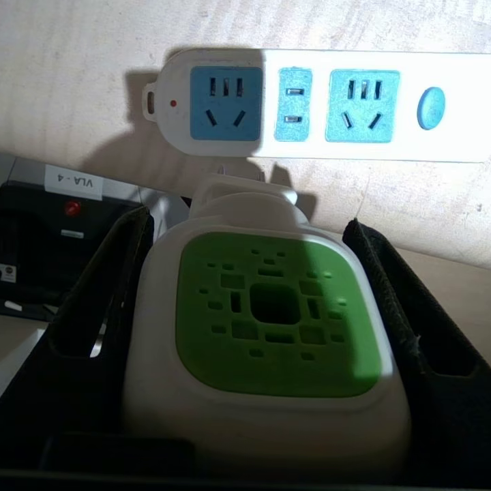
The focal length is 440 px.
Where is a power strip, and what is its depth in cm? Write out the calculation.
Pixel: (328, 103)
Edge pixels: (394, 160), (396, 52)
Size in pixels = √((396 - 394)² + (160 - 52)²) = 108 px
Physical size ≈ 4.9 cm
Distance = focal length × physical size / size in pixels = 440 × 4.9 / 108 = 20.0 cm
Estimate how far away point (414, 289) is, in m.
0.102
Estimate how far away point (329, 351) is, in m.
0.082
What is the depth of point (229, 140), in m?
0.211
